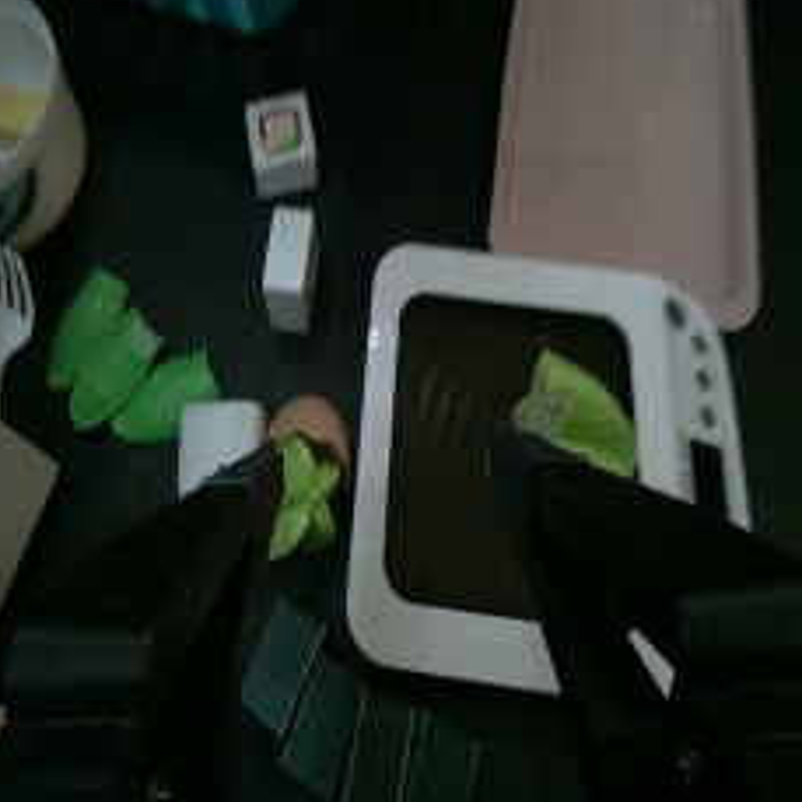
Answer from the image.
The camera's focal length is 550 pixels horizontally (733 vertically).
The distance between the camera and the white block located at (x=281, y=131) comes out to 0.31 m.
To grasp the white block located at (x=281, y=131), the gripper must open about 0.03 m.
